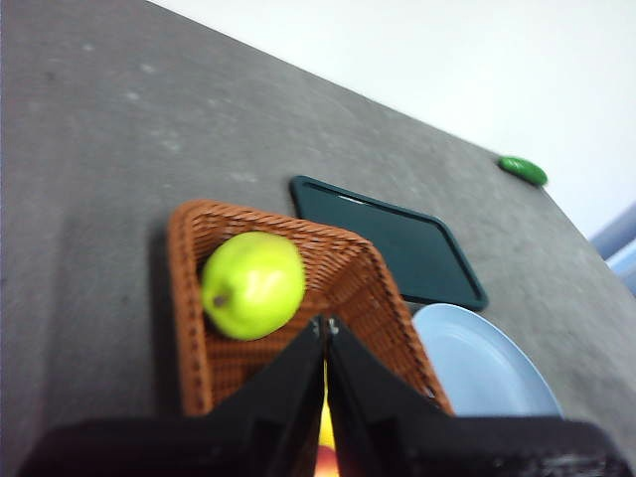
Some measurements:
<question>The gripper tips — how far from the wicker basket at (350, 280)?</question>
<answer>approximately 286 millimeters</answer>
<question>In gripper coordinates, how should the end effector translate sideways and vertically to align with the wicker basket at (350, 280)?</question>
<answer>right 23 millimeters and down 110 millimeters</answer>
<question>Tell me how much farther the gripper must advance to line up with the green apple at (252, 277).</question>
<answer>approximately 149 millimeters</answer>
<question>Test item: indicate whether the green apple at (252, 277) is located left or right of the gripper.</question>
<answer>left</answer>
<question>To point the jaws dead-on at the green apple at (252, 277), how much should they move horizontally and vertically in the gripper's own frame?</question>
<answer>left 47 millimeters and down 53 millimeters</answer>
